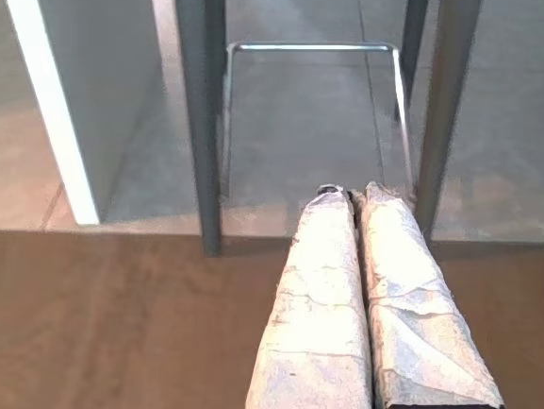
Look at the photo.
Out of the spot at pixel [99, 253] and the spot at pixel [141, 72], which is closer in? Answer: the spot at pixel [99, 253]
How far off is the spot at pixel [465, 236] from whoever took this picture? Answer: 107.2 cm
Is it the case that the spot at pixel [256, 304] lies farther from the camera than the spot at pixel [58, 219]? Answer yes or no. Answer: no
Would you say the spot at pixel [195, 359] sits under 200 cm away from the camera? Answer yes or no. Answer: yes
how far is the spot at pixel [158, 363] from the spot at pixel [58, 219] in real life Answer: 37.3 cm
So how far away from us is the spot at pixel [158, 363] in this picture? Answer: 88.1 cm
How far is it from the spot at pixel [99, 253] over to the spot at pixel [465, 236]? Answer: 63.8 cm
